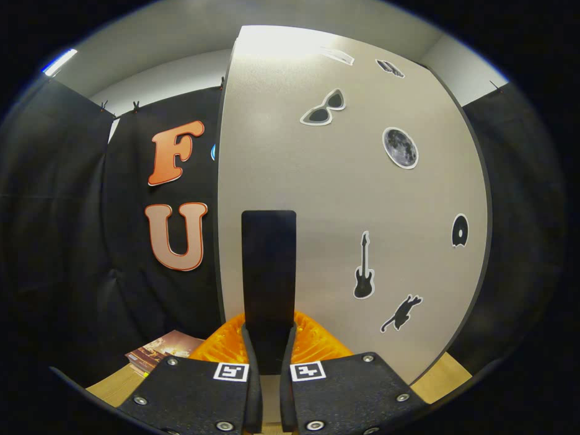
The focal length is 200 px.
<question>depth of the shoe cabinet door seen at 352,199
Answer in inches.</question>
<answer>6.1 inches</answer>
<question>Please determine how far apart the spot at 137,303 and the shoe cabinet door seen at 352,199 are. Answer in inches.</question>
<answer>41.6 inches</answer>
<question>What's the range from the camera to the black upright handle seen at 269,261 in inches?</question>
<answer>4.6 inches</answer>
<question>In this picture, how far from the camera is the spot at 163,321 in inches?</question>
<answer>27.2 inches</answer>
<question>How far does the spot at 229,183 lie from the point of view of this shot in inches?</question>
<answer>5.8 inches</answer>
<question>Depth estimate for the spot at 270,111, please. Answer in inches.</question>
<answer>5.9 inches</answer>
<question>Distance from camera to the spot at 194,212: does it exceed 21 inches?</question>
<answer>Yes</answer>
